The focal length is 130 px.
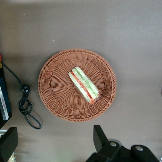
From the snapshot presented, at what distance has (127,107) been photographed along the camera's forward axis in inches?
22.70

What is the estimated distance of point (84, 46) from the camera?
0.497 metres

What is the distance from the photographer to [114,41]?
493mm

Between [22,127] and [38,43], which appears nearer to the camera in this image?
[38,43]

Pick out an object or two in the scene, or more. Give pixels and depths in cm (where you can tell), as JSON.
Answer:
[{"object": "basket", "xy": [53, 101], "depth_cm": 53.9}, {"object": "coiled black cable", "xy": [27, 105]}, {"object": "sandwich", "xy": [83, 84], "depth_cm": 44.9}]

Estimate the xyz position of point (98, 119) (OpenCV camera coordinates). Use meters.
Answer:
(0.077, 0.174, 0.595)

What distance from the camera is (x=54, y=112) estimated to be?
522 mm

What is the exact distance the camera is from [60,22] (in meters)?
0.473

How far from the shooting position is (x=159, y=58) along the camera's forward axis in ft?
1.682

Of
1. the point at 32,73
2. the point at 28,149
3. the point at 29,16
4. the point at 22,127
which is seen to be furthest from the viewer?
the point at 28,149

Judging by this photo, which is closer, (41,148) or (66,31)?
(66,31)

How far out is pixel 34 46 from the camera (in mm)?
498

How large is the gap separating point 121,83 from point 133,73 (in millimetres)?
60

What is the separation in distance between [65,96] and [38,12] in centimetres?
33.7

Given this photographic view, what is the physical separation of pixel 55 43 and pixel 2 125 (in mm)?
384

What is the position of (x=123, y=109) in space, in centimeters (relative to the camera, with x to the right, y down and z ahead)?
(18.7, 12.5, 58.0)

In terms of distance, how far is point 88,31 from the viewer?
1.581 ft

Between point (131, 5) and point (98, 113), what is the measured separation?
1.327 feet
